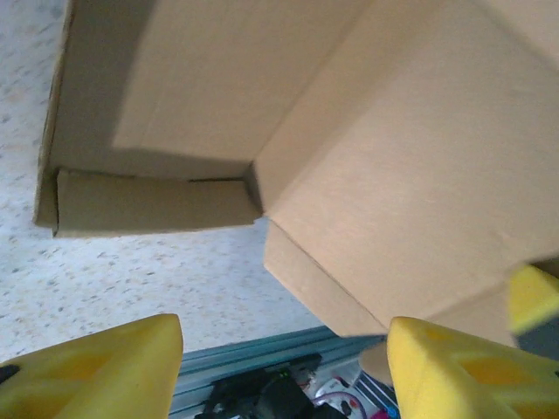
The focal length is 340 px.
Which one is less deep in the scene, the spot at pixel x=532, y=48 or the spot at pixel x=140, y=335? Answer: The nearer one is the spot at pixel x=140, y=335.
Depth to the spot at pixel x=262, y=313, please. Report lengths in metres. Answer: Looks like 0.399 metres.
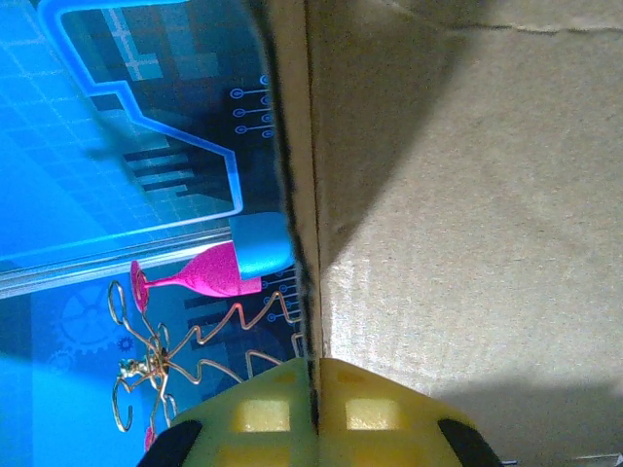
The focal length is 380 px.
Which one is less deep in the scene, the spot at pixel x=350, y=400 or the spot at pixel x=160, y=202? Answer: The nearer one is the spot at pixel x=350, y=400.
Depth to the spot at pixel x=92, y=324, please. Report lengths in metres. Answer: Looks like 0.769 metres.
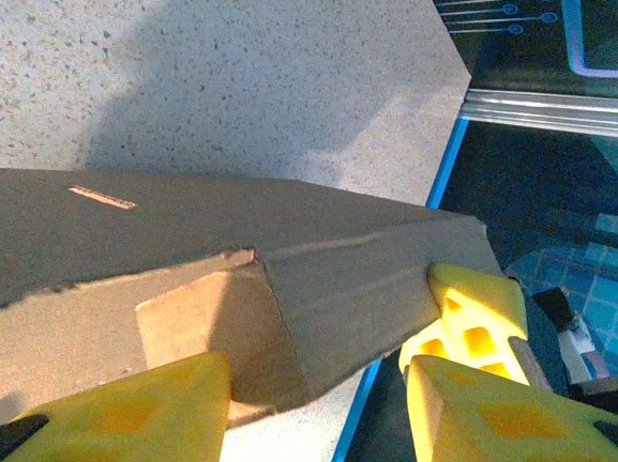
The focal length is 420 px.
Which one is less deep in the scene, the spot at pixel x=247, y=12 or the spot at pixel x=280, y=355? Answer: The nearer one is the spot at pixel x=280, y=355.
Depth to the spot at pixel x=140, y=49, please. Report lengths in metres. Answer: Looks like 0.259 metres.
